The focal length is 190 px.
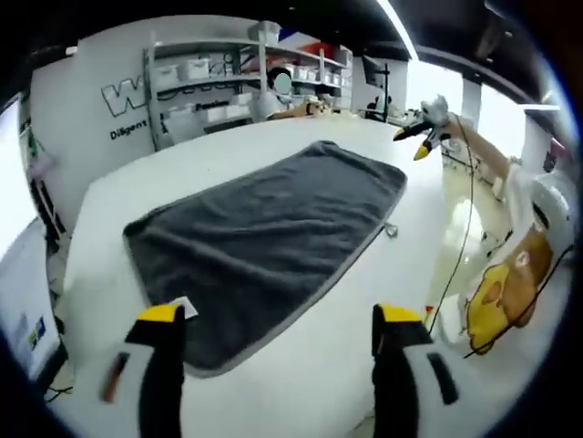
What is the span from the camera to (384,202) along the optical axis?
1.178ft

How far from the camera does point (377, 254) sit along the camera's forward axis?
0.840ft

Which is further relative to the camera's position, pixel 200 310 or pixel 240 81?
pixel 240 81

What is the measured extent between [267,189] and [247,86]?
10.045ft

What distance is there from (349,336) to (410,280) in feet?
0.395

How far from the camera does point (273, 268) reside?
9.00 inches

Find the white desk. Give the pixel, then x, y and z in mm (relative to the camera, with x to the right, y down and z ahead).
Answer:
(301,383), at (13, 152, 128)

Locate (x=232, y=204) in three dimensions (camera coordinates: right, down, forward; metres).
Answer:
(-0.101, -0.026, 0.347)

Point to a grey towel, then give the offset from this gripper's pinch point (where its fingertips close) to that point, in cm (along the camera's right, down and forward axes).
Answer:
[263, 241], offset (-3.0, -1.9, 14.4)

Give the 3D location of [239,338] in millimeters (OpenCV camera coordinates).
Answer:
(-48, 119, 161)

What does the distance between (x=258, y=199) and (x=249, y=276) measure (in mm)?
181

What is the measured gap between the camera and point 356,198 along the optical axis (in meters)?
0.364

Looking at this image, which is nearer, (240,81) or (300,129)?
(300,129)

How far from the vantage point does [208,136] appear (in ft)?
3.182

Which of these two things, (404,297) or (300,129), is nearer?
(404,297)

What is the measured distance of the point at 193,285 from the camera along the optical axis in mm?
206

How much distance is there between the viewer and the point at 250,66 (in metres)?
2.341

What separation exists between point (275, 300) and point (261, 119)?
5.880ft

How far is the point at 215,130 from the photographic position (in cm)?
238.2
